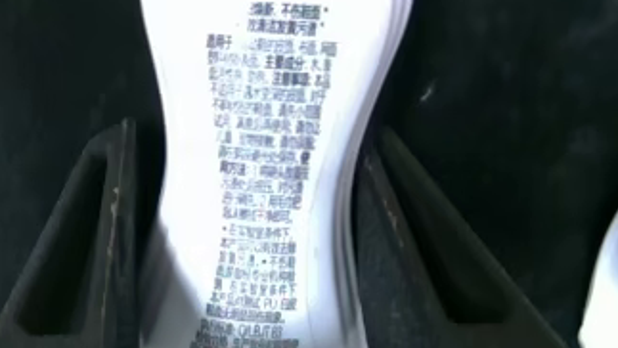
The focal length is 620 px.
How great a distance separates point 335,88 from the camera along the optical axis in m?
0.10

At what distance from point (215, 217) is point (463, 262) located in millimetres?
36

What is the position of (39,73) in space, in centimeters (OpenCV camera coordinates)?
(-5.3, -2.0, 11.3)

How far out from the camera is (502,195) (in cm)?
13.2

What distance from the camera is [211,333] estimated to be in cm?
9.5

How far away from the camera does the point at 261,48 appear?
93 millimetres

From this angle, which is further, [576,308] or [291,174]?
[576,308]

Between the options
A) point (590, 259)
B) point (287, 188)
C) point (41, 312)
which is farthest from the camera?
point (590, 259)

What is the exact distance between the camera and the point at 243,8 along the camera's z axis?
0.09 m

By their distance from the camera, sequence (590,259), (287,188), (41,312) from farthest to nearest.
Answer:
1. (590,259)
2. (287,188)
3. (41,312)

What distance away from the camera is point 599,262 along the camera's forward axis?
0.448 ft

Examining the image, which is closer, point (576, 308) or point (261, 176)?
point (261, 176)

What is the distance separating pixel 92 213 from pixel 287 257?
31 mm

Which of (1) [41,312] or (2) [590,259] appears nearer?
(1) [41,312]

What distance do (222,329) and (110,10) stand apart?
0.207 feet

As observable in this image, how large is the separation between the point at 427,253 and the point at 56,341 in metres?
0.05

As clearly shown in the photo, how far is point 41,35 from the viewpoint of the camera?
0.367 ft

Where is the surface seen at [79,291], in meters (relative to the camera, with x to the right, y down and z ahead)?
(-0.032, 0.017, 0.082)

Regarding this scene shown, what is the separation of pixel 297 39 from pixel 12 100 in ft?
0.20

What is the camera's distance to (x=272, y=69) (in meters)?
0.09

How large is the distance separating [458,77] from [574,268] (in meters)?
0.05

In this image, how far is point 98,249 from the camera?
0.08m

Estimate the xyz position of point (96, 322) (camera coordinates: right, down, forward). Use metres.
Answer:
(-0.026, 0.018, 0.074)
